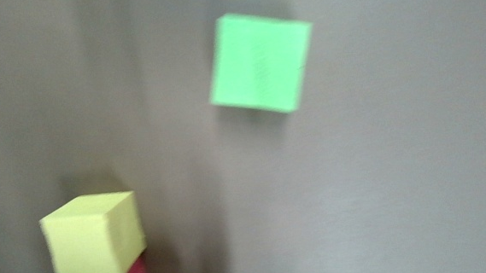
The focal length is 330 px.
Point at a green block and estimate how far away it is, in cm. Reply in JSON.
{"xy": [260, 53], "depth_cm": 22.6}
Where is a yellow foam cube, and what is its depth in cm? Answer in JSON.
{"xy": [94, 235], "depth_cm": 27.6}
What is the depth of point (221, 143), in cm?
30.7
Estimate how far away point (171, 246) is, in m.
0.343
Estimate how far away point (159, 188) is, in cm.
32.5
